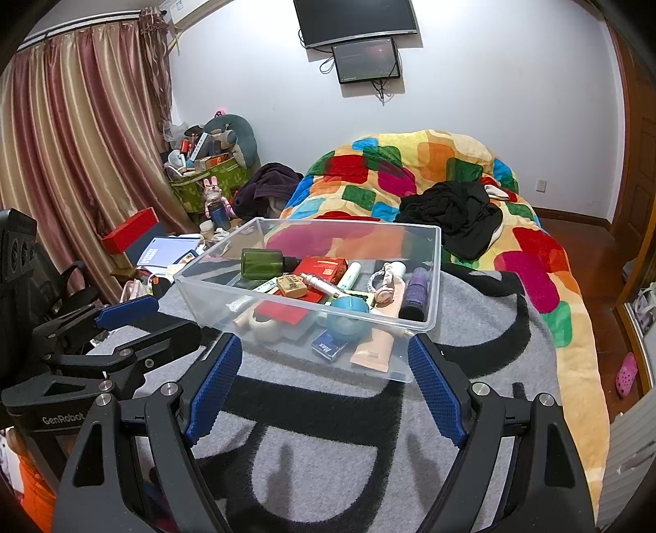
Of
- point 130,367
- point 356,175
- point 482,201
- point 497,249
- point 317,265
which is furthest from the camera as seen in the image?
point 356,175

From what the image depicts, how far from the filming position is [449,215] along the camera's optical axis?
0.605m

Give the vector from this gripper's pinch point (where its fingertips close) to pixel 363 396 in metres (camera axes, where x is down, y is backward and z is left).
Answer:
(0.063, -0.055, -0.032)

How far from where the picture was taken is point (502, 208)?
1.939ft

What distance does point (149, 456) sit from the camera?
0.451ft

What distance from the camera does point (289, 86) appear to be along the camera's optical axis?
1432 millimetres

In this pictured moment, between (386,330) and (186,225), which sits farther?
(186,225)

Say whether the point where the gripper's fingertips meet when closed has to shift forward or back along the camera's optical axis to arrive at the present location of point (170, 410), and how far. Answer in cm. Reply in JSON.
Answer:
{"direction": "back", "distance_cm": 6.9}

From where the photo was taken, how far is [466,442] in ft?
0.169

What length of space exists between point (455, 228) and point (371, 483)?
2.025 feet

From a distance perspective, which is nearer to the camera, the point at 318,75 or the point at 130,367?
the point at 130,367

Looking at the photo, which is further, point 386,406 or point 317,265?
point 317,265

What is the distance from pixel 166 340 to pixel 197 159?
1942 mm

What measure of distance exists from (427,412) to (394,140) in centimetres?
90.2

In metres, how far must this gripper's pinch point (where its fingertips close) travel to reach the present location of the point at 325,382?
0.092

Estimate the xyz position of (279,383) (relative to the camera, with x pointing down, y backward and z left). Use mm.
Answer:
(98, -205, 38)

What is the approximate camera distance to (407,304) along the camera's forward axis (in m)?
0.231

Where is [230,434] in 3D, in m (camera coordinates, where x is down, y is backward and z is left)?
(0.130, -0.164, 0.074)

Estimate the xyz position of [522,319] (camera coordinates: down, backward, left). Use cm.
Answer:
(5.1, -20.4, -21.4)

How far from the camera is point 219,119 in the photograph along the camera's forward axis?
5.353 ft

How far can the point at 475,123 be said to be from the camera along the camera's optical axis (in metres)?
1.225

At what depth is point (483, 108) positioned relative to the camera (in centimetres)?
113.4

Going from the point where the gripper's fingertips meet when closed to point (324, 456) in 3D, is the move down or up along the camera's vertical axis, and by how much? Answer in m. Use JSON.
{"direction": "down", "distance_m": 0.093}

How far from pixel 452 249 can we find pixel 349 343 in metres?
0.477

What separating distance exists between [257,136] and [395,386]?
6.624 ft

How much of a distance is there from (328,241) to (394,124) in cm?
153.1

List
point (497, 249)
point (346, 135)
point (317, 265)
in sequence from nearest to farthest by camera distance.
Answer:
point (317, 265)
point (497, 249)
point (346, 135)
